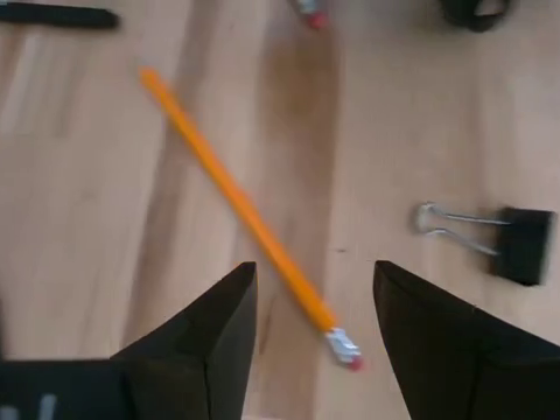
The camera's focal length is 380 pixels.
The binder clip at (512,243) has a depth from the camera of sixteen centimetres.
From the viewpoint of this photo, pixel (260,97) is nineteen centimetres away.
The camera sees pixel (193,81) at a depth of twenty centimetres.
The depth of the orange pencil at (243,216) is seventeen centimetres.
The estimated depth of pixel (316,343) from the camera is sixteen centimetres.
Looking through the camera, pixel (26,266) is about seventeen centimetres away.
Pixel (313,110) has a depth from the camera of nineteen centimetres.
